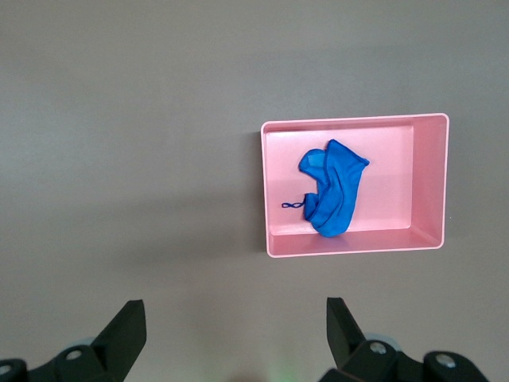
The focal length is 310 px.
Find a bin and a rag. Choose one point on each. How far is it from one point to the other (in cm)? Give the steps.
Bin: pixel (274, 192), depth ≈ 63.4 cm
Rag: pixel (334, 187), depth ≈ 60.5 cm
Difference in the image plane ≈ 11.6 cm
Depth difference = 63.4 − 60.5 = 2.9 cm
Straight-line distance = √(difference in the image plane² + depth difference²) = √(11.6² + 2.9²) = 12.0 cm
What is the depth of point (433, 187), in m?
0.56
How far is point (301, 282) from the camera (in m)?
0.66
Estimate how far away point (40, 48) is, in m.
0.59
